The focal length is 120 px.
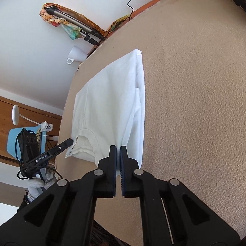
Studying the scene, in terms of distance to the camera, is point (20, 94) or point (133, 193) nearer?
point (133, 193)

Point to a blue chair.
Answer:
(12, 141)

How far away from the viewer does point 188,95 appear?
0.119 m

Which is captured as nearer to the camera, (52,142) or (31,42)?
(31,42)

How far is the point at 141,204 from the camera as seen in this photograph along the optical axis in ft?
0.185

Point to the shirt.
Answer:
(111,98)

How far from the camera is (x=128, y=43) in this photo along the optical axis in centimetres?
24.4

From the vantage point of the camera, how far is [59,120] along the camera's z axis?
166.8cm

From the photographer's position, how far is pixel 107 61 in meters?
0.295

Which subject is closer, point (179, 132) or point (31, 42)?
point (179, 132)

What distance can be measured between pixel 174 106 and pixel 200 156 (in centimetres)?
6.5

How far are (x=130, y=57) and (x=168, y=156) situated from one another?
172mm

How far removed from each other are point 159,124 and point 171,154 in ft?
0.134

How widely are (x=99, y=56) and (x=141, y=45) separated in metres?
0.207

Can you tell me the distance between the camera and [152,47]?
0.181m

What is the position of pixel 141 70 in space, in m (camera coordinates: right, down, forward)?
(0.032, -0.087, 0.181)

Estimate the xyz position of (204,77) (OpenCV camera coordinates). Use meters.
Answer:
(0.099, -0.053, 0.106)

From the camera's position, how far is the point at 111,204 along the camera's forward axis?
0.161m

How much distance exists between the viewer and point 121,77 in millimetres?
183
